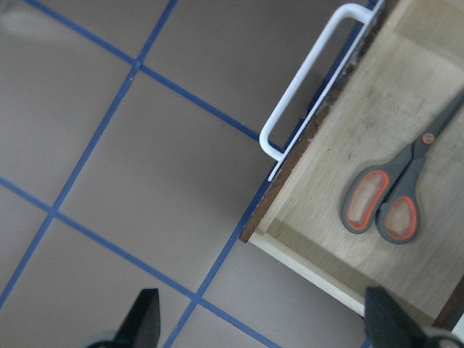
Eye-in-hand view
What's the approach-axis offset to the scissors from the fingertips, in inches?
around 7.0 inches
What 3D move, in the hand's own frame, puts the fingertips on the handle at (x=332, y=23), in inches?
right by 3.2 inches, up by 7.3 inches and forward by 7.0 inches
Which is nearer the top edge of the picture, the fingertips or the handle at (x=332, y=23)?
the handle at (x=332, y=23)
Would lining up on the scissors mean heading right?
yep
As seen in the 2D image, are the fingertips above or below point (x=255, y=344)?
above
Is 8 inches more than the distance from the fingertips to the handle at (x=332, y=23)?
nope
